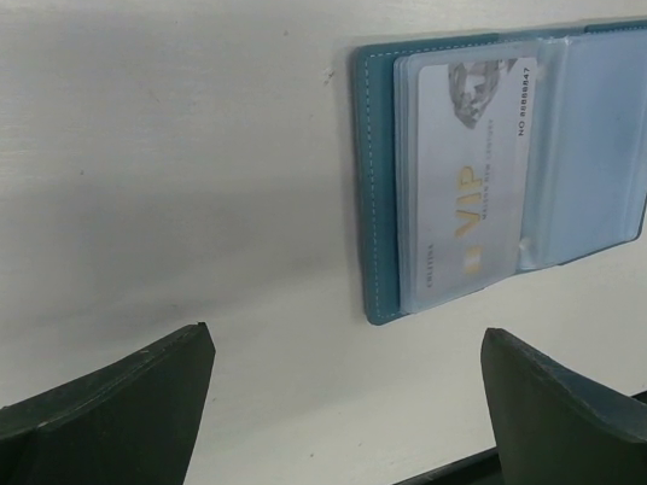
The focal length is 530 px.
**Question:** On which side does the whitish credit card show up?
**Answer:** right

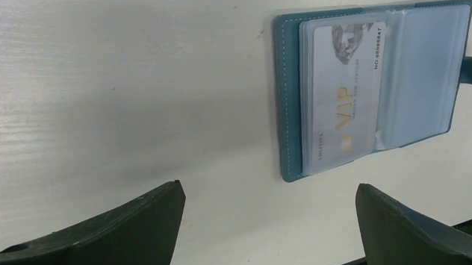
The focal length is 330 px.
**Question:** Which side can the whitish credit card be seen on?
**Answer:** right

